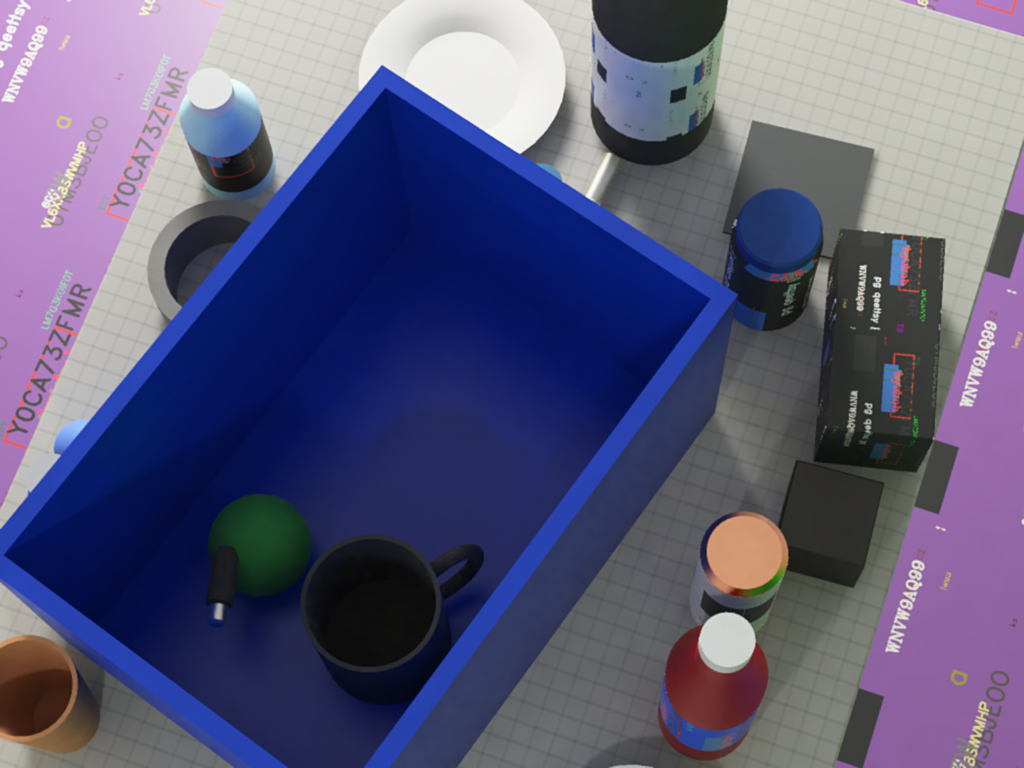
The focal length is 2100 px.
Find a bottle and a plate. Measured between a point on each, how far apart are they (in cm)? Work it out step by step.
Bottle: at (227, 136), depth: about 140.2 cm
Plate: at (475, 62), depth: about 151.3 cm
Offset across the image: about 17.7 cm
Depth offset = 151.3 - 140.2 = 11.1 cm
Straight-line distance = sqrt(offset across the image^2 + depth offset^2) = sqrt(17.7^2 + 11.1^2) = 20.9 cm
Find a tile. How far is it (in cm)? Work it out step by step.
Location: (806, 173)
Opposite edges: (737, 176), (860, 205)
Span in the image = sqrt((860 - 737)^2 + (205 - 176)^2) = 126 px
True span: about 8.8 cm
Depth = focal length * true span / span in the image = 2100 * 8.8 / 126 = 146.7 cm
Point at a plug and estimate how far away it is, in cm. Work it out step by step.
Location: (221, 585)
Opposite edges: (215, 627), (227, 546)
Span in the image = sqrt((227 - 215)^2 + (627 - 546)^2) = 82 px
True span: about 5.3 cm
Depth = focal length * true span / span in the image = 2100 * 5.3 / 82 = 135.7 cm
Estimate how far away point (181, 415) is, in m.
1.29
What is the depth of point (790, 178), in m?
1.48
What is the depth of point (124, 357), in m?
1.45
